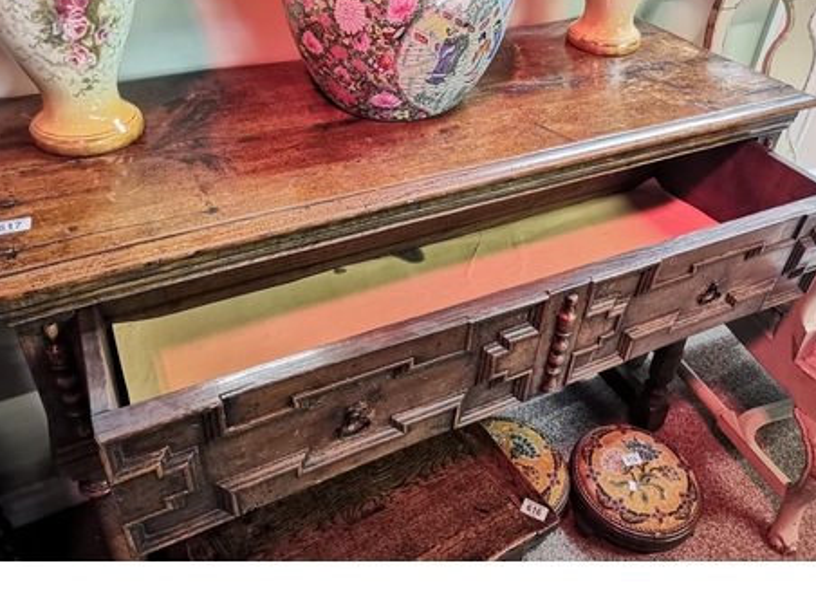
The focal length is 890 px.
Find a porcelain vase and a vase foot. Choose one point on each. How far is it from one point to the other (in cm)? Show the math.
Porcelain vase: pixel (396, 4), depth ≈ 110.8 cm
Vase foot: pixel (89, 132), depth ≈ 114.1 cm
Gap in the image plane ≈ 42.6 cm
Depth gap = 114.1 − 110.8 = 3.3 cm
Straight-line distance = √(gap in the image plane² + depth gap²) = √(42.6² + 3.3²) = 42.7 cm
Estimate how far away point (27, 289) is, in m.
0.979
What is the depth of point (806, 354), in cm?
153.9
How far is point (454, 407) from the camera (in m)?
1.198
